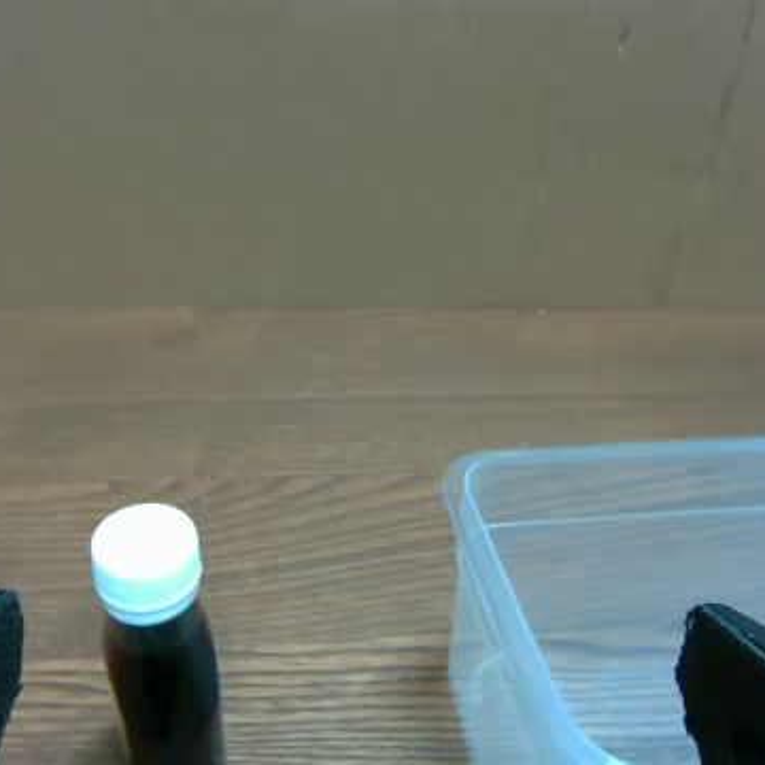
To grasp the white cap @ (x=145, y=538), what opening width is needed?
2.8 centimetres, roughly.

